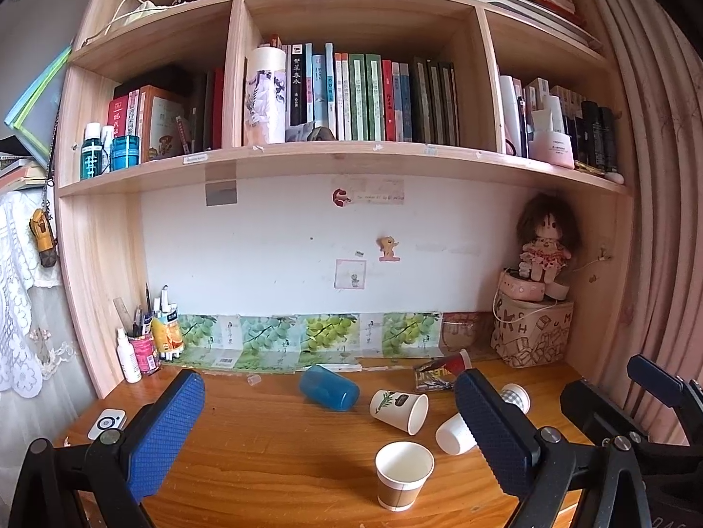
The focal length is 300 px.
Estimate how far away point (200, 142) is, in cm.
50.8
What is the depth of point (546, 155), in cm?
35.1
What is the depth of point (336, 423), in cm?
49.5
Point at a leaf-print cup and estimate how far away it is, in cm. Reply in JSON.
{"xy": [403, 411], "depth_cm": 44.1}
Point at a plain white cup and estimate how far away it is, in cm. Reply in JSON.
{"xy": [454, 437], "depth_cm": 37.7}
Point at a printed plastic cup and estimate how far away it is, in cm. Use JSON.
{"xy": [403, 464], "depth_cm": 33.0}
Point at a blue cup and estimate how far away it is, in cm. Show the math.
Location: (321, 385)
Endpoints: (301, 375), (355, 402)
Size in the image = sqrt((355 - 301)^2 + (402 - 375)^2) = 60 px
Physical size ≈ 11.4 cm
Depth = focal length * physical size / size in the image = 300 * 11.4 / 60 = 57.0 cm
